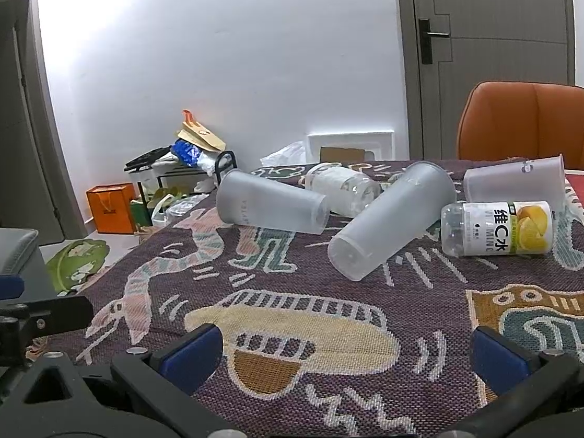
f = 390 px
**In normalised coordinates running from -1 at the right edge to +1 at the left edge, is the cup's horizontal coordinate positive or negative?**
negative

**To protect a centred gripper from the cup, on which side should a bumper pad go, left or right?**
right

